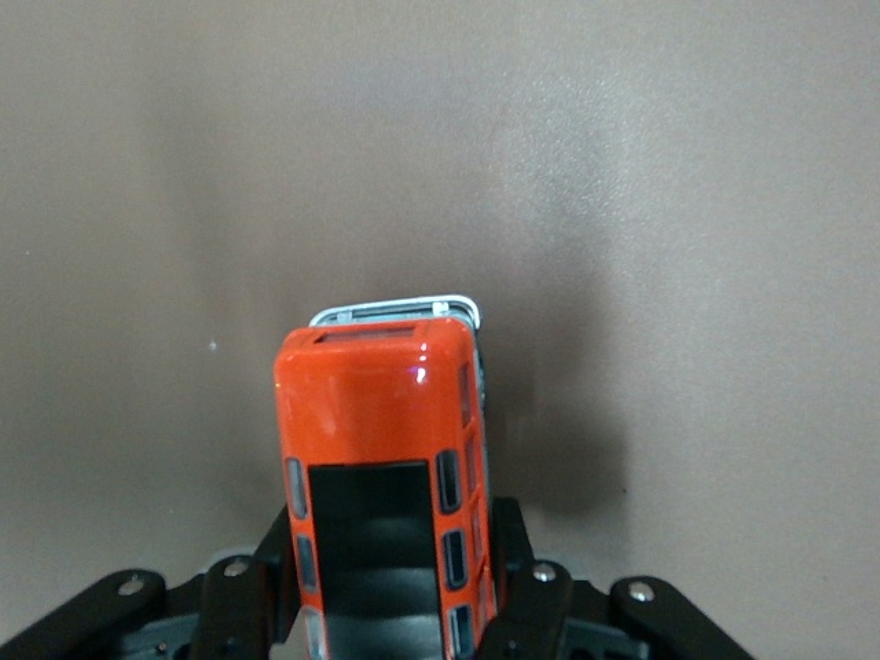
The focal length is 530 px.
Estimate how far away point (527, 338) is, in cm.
15.9
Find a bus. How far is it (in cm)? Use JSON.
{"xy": [380, 381], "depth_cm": 10.8}
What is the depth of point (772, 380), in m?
0.152
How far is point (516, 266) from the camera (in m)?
0.157
